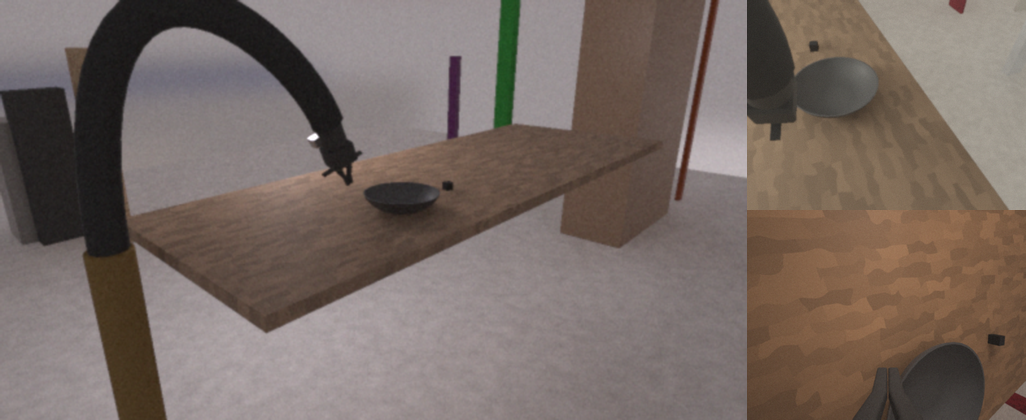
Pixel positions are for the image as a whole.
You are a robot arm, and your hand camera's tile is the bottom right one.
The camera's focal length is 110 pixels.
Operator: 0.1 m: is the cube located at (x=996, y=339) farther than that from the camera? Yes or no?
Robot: yes
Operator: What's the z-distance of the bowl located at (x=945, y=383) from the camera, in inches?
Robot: 8.3 in
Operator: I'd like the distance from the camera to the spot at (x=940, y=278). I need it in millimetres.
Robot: 196 mm
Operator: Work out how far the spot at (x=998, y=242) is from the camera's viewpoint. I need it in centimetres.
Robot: 25.6 cm
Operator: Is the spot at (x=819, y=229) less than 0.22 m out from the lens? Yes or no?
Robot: yes
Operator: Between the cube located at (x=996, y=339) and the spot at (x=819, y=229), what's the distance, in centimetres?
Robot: 36.5 cm
